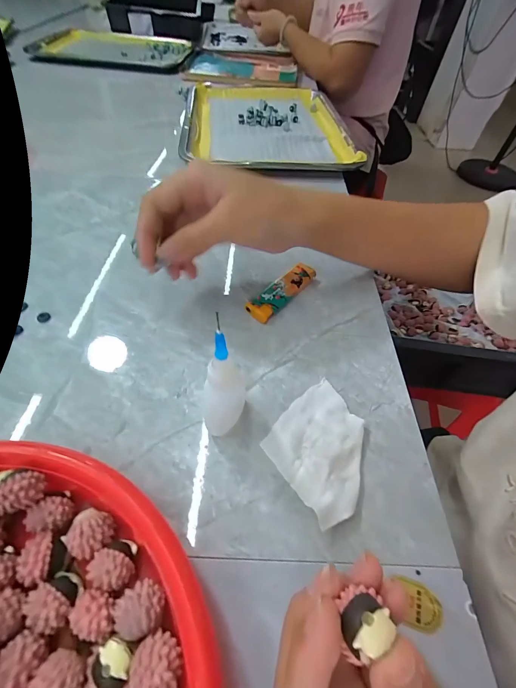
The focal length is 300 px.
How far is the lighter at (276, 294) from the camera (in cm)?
26.7
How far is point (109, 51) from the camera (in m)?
0.666
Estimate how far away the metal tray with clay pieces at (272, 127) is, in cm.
49.2
